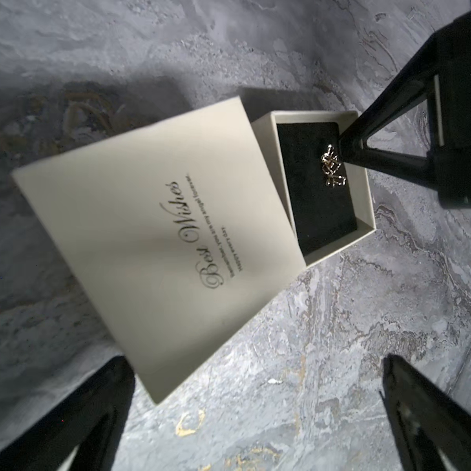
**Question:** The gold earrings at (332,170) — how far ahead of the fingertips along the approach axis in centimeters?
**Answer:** 11cm

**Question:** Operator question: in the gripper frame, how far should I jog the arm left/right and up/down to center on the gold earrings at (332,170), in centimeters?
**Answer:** 5cm right, 4cm up

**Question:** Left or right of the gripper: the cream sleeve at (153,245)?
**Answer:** left

